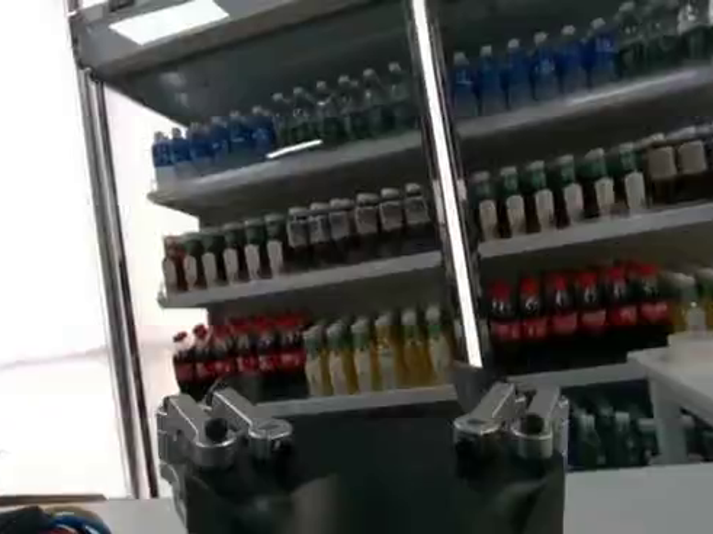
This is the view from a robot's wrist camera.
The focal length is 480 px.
Which is farther out, point 167,302 or point 523,324? Format: JSON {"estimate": "point 167,302"}
How far does point 302,298 lie from the point of view of this shot in meters? A rough figure will do. Format: JSON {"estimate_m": 1.7}
Give me the depth of point 227,112. In meters, please. A rough figure will do. Format: JSON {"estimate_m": 1.8}
What's the as-the-crow-flies distance from point 397,270 to point 523,324 in meters? A rough figure will do. Format: JSON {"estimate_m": 0.4}
Could you tell me how far apart point 302,298 and point 111,375 really are in meters? A rough figure will do. Format: JSON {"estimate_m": 1.2}
Between point 289,99 and point 111,375, which is at greater depth? Format: JSON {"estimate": "point 111,375"}
Depth to point 397,270, please. In meters, please. A rough figure will do. Format: JSON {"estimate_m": 1.4}
distance from point 227,112 to point 167,302 in meters? A rough figure will do. Format: JSON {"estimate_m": 0.7}
